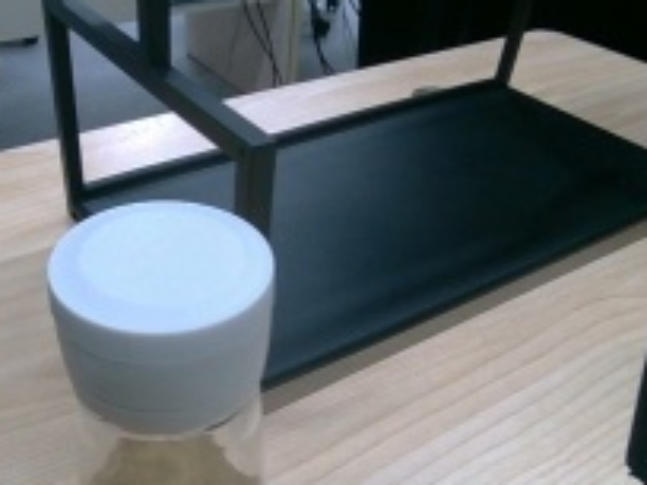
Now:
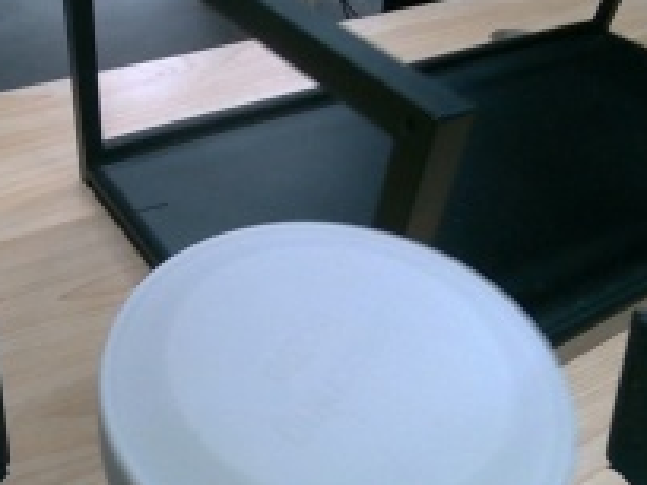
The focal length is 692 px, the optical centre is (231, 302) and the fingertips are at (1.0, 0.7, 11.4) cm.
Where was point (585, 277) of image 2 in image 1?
[451, 273]
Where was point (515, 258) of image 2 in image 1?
[399, 261]
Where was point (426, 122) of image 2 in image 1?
[248, 151]
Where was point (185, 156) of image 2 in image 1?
[149, 193]
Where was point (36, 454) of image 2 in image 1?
[31, 402]
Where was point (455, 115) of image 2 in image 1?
[263, 145]
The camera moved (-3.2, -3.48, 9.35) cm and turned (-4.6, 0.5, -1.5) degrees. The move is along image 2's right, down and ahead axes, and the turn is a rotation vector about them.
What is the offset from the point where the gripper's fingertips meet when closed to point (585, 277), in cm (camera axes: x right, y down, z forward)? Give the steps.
In image 1: (451, 273)
Lens distortion: small
With the camera's turn undone = (451, 273) rotated by (4.6, -0.5, 1.5) degrees = (447, 223)
Shift in x = 447 - 585 = -138 px
Pixels from centre = 447 - 231 = 216 px
Depth = (focal length * move right - pixels from centre * move ahead) / shift = (692 * (-3.2) - 216 * 9.35) / (-138) = (-2214.4 - 2019.6) / (-138) = -4234 / (-138) = 30.7 cm
Right of the camera = (x - centre x) * depth / focal length = (585 - 231) * 30.7 / 692 = 15.7 cm
Down from the camera = (y - centre y) * depth / focal length = (277 - 302) * 30.7 / 692 = -1.1 cm
From the fingertips = (right, down, depth) - fingertips = (15.7, -1.1, 30.7) - (1.0, 0.7, 11.4) = (14.7, -1.8, 19.3) cm
Between the fingers? no
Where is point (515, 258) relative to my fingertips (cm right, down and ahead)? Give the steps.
In image 1: (399, 261)
Lens distortion: small
With the camera's turn undone = (399, 261) rotated by (4.6, -0.5, 1.5) degrees = (396, 209)
Shift in x = 396 - 515 = -119 px
Pixels from centre = 396 - 231 = 165 px
Depth = (focal length * move right - pixels from centre * move ahead) / shift = (692 * (-3.2) - 165 * 9.35) / (-119) = (-2214.4 - 1542.75) / (-119) = -3757.15 / (-119) = 31.6 cm
Right of the camera = (x - centre x) * depth / focal length = (515 - 231) * 31.6 / 692 = 13.0 cm
Down from the camera = (y - centre y) * depth / focal length = (258 - 302) * 31.6 / 692 = -2.0 cm
From the fingertips = (right, down, depth) - fingertips = (13.0, -2.0, 31.6) - (1.0, 0.7, 11.4) = (12.0, -2.7, 20.2) cm
Between the fingers? no
